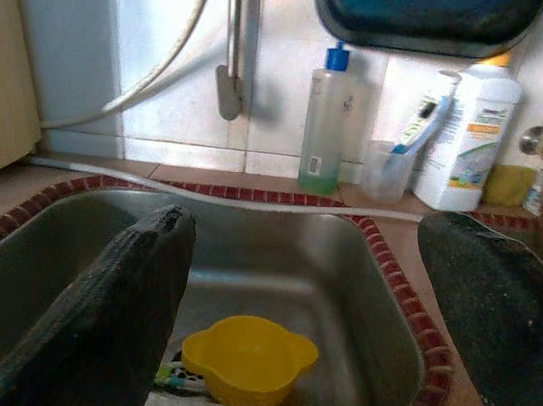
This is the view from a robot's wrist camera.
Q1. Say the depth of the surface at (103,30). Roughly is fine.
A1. About 49 cm.

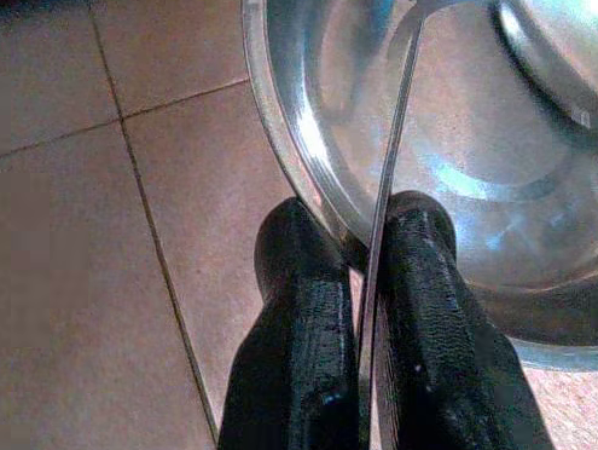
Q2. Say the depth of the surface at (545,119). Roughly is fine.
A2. About 14 cm.

